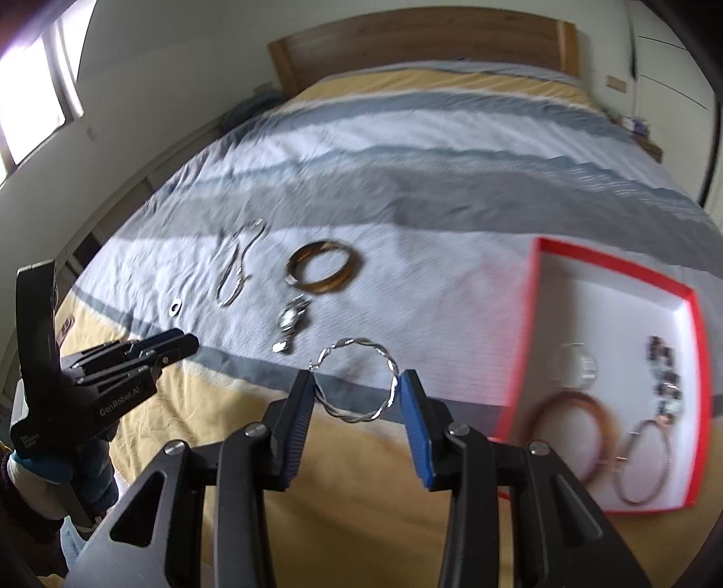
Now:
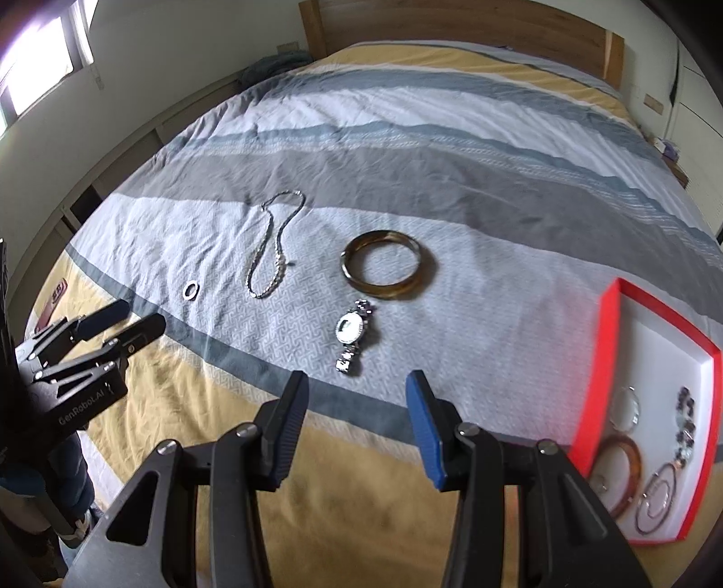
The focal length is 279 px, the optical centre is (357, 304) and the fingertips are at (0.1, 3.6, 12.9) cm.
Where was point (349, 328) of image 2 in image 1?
[286, 318]
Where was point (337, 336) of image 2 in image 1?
[279, 325]
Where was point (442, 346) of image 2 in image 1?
[363, 323]
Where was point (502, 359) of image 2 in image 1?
[420, 329]
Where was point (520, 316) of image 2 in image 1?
[439, 291]
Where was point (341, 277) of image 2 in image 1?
[285, 281]
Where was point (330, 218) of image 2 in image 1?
[283, 237]
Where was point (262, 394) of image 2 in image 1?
[223, 377]
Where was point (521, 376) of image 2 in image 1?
[442, 343]
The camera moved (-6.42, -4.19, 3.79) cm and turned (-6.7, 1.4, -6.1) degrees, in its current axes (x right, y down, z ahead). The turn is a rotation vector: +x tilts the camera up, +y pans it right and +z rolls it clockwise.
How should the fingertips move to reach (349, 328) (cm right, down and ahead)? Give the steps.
In image 1: (286, 318)
Lens distortion: small
With the camera's turn undone = (286, 318) rotated by (6.7, -1.4, 6.1) degrees = (279, 277)
Disparity in x = 279 - 349 = -70 px
Pixels from centre = 279 - 357 = -78 px
Depth = (focal length * move right - pixels from centre * move ahead) / disparity = (279 * (-6.42) - (-78) * 3.79) / (-70) = (-1791.18 - (-295.62)) / (-70) = -1495.56 / (-70) = 21.4 cm
Right of the camera = (x - centre x) * depth / focal length = (349 - 357) * 21.4 / 279 = -0.6 cm
Down from the camera = (y - centre y) * depth / focal length = (328 - 304) * 21.4 / 279 = 1.8 cm
From the fingertips = (right, down, depth) - fingertips = (-0.6, 1.8, 21.4) - (0.1, 3.6, 12.9) = (-0.7, -1.8, 8.5) cm
Would the fingertips close on that exact spot? no
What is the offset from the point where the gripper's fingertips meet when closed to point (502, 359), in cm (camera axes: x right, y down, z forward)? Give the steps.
In image 1: (420, 329)
Lens distortion: too large to triangulate
Depth ≈ 18.5 cm
Right of the camera ≈ 10.8 cm
Down from the camera ≈ 4.1 cm
From the fingertips = (right, down, depth) - fingertips = (10.8, 4.1, 18.5) - (0.1, 3.6, 12.9) = (10.7, 0.5, 5.6) cm
Would the fingertips close on that exact spot? no
